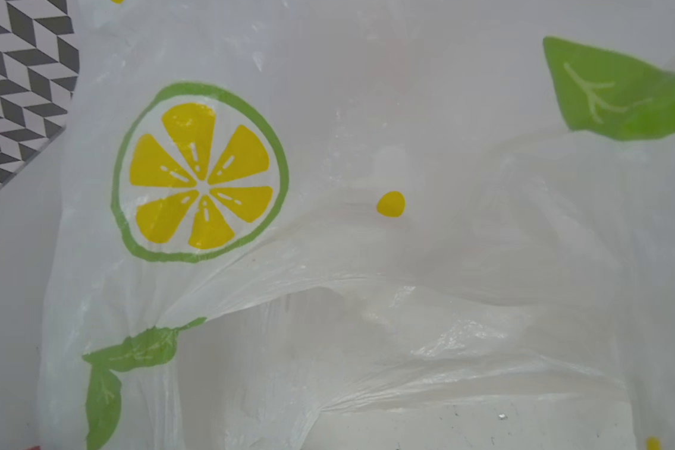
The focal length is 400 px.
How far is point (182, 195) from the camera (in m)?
0.150
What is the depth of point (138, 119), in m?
0.143
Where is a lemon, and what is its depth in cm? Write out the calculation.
Pixel: (199, 169)
Edge pixels: (196, 261), (205, 84)
Size in pixels = √((205 − 196)² + (261 − 84)²) = 177 px
Real size ≈ 6.3 cm
Depth = focal length × real size ÷ size in pixels = 400 × 6.3 ÷ 177 = 14.2 cm
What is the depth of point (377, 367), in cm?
24.9
